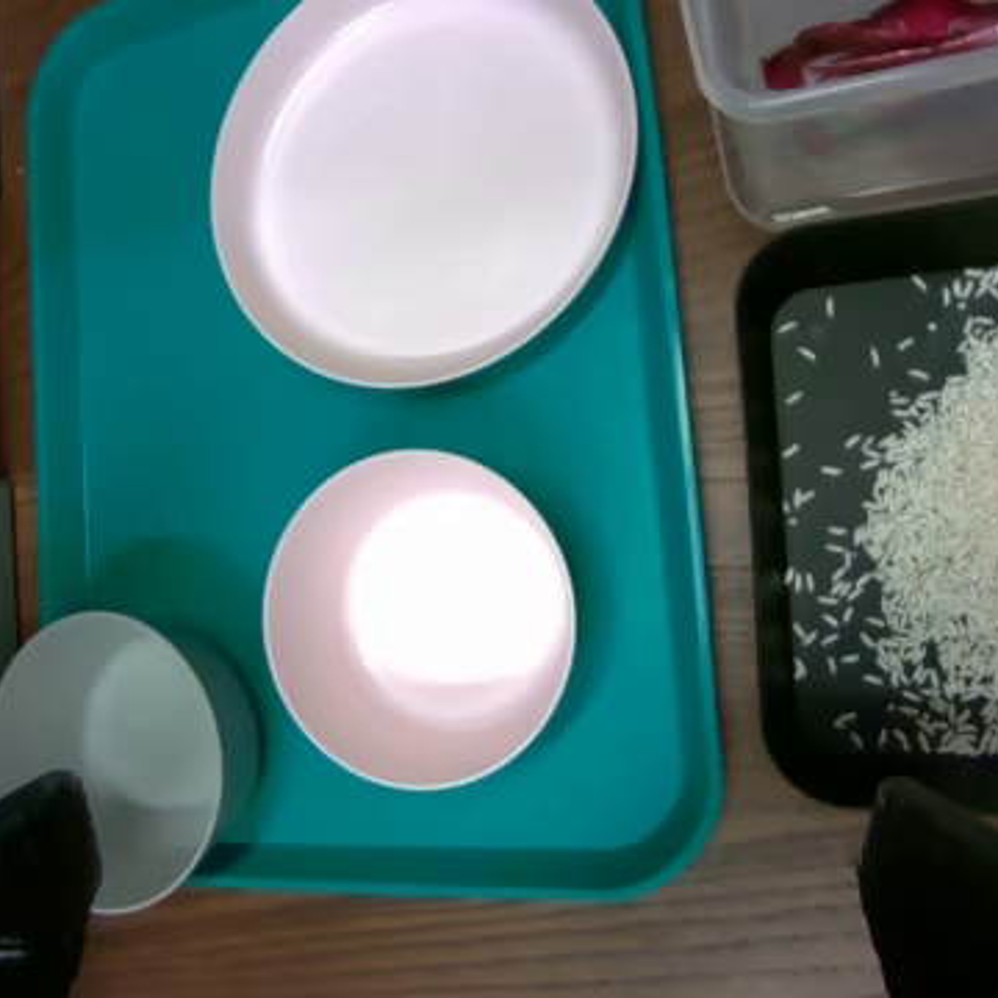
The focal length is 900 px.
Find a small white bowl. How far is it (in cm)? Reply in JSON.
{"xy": [417, 578], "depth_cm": 35.7}
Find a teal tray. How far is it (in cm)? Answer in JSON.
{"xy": [195, 431], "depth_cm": 41.4}
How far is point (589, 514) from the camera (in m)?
0.35
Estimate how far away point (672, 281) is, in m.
0.33
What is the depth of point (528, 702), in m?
0.34
